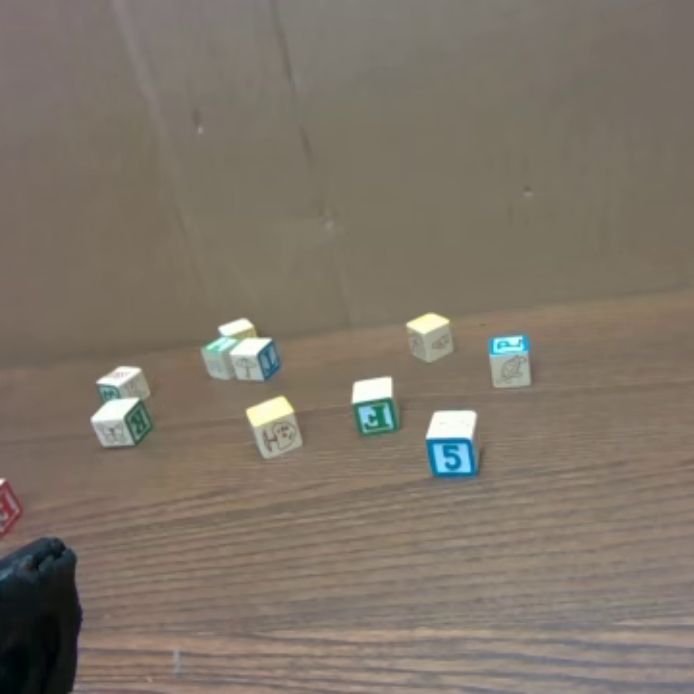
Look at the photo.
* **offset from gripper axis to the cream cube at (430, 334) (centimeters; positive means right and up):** 1.9, -14.6
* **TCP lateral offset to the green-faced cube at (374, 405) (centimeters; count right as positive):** -2.4
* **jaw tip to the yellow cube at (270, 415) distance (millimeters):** 374
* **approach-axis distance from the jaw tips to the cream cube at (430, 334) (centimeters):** 42.5
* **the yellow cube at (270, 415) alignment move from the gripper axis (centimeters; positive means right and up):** -10.0, -16.5
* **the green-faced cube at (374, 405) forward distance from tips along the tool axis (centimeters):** 32.2
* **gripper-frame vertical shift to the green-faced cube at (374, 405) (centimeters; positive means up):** -15.7
